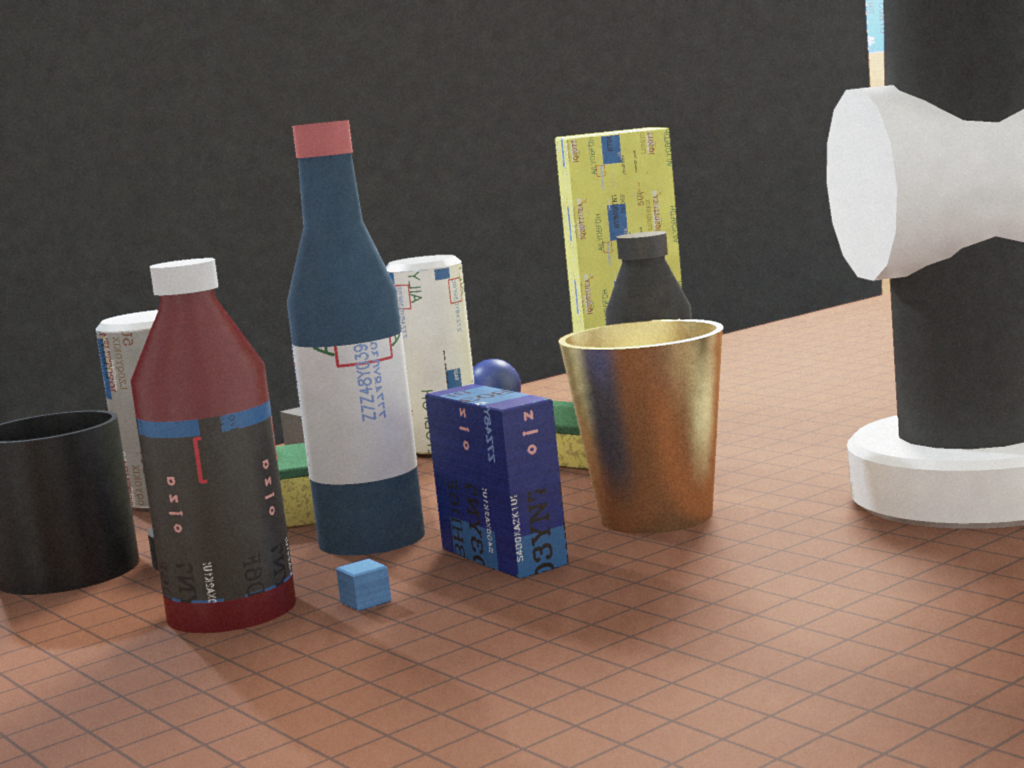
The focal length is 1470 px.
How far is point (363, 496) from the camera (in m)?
0.791
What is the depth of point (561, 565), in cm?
74.0
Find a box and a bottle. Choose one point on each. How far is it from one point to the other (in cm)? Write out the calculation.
Box: pixel (498, 478), depth ≈ 72.6 cm
Bottle: pixel (349, 362), depth ≈ 77.7 cm
Gap in the image plane ≈ 9.8 cm
Depth gap = 77.7 − 72.6 = 5.1 cm
Distance = √(gap in the image plane² + depth gap²) = √(9.8² + 5.1²) = 11.0 cm
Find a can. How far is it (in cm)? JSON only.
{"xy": [432, 333], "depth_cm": 98.9}
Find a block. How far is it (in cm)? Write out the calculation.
Location: (363, 584)
Edge pixels: (338, 588), (388, 581)
Size in the image = √((388 − 338)² + (588 − 581)²) = 50 px
Actual size ≈ 2.5 cm
Depth = focal length × actual size ÷ size in the image = 1470 × 2.5 ÷ 50 = 73.5 cm
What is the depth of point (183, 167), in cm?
138.5
